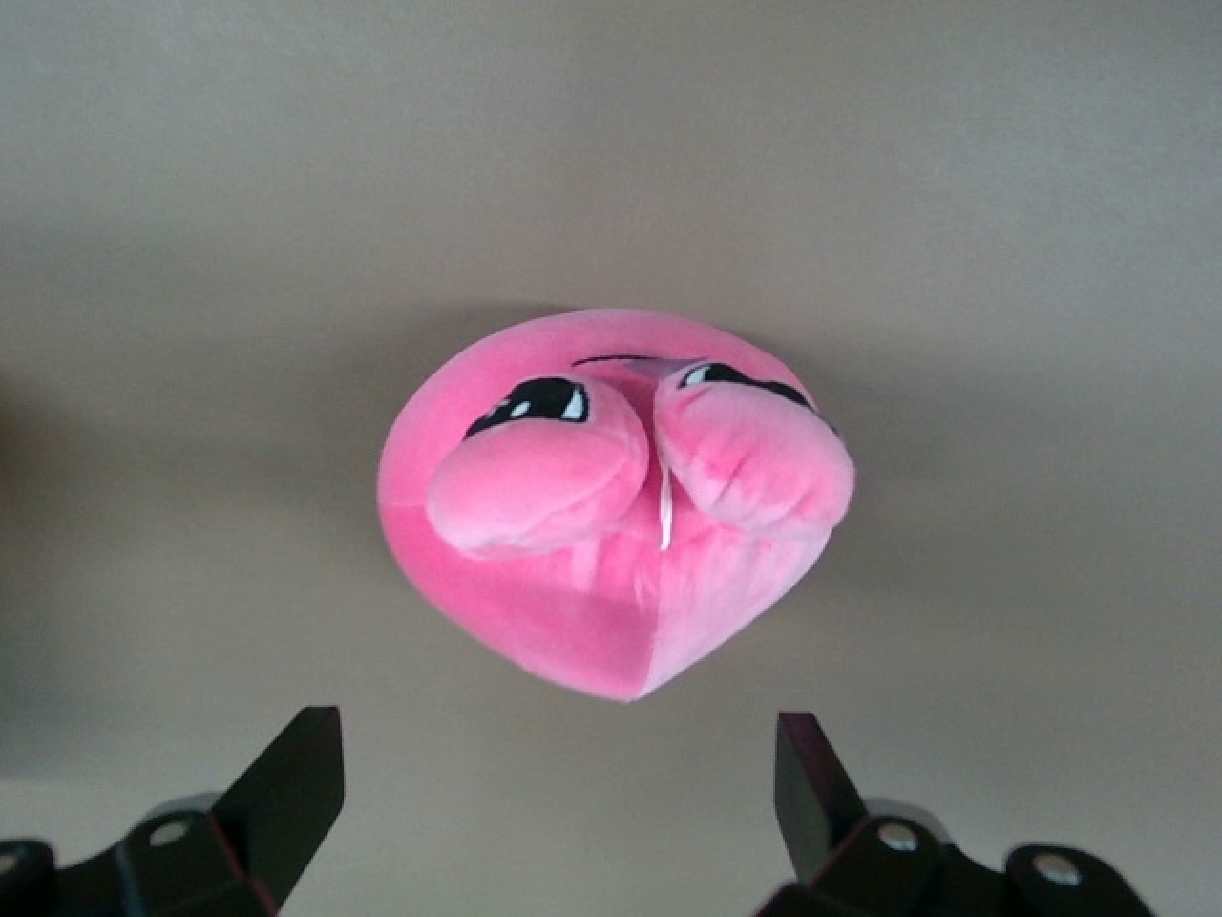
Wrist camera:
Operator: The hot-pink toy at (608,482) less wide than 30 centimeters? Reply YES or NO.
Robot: YES
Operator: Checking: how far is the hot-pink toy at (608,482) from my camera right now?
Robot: About 17.3 centimeters from the camera.
